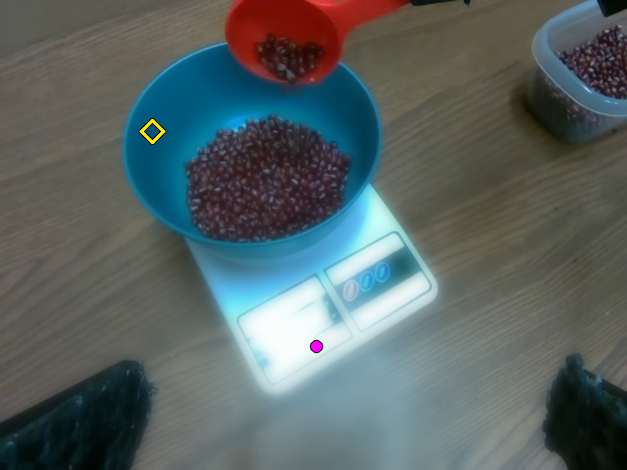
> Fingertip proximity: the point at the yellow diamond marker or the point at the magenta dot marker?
point at the magenta dot marker
